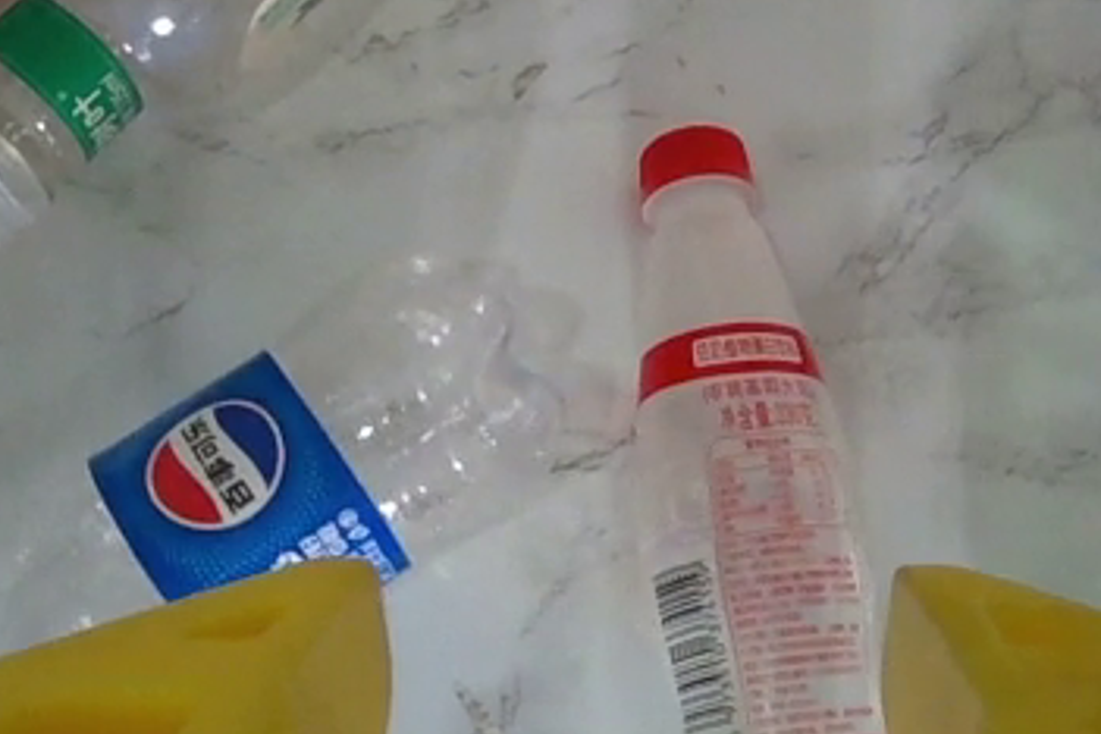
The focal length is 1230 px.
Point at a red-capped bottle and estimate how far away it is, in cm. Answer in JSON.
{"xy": [763, 566], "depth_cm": 26.3}
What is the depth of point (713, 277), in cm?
31.3
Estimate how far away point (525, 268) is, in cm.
33.1
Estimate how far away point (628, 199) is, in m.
0.347
